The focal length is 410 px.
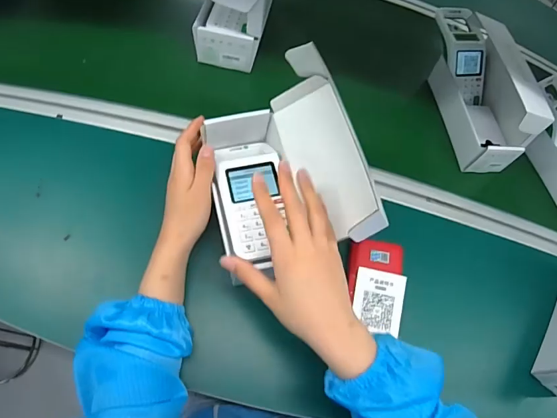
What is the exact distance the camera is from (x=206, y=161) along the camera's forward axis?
1.447ft

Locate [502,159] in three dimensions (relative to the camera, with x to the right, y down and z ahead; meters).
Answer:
(0.345, -0.077, 0.557)

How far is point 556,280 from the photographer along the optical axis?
539 mm

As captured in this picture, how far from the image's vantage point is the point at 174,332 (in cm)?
37.5

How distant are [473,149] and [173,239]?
434 millimetres

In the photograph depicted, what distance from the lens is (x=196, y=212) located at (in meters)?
0.428

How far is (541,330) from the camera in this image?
518mm

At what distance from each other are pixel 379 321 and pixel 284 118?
0.263m

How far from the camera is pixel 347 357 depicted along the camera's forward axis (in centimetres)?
34.1

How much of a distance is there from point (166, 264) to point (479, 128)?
485 millimetres

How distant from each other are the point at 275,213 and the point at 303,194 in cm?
3.8

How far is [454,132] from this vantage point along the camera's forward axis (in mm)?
599

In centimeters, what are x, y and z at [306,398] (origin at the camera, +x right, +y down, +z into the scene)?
(4.0, 23.1, 46.5)

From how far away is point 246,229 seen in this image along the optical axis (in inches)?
16.80

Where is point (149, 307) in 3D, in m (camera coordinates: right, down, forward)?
(-0.126, 0.098, 0.381)

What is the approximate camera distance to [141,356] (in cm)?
36.9
